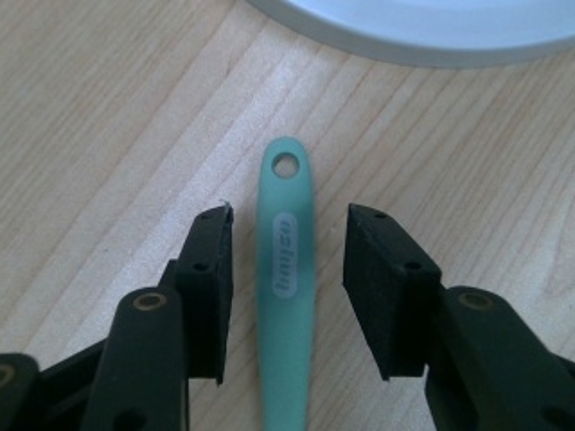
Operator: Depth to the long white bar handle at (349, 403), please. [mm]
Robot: can't see any long white bar handle
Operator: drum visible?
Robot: no
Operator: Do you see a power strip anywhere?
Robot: no
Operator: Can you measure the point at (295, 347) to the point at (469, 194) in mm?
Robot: around 72 millimeters
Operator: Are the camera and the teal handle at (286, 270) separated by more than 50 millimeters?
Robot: yes
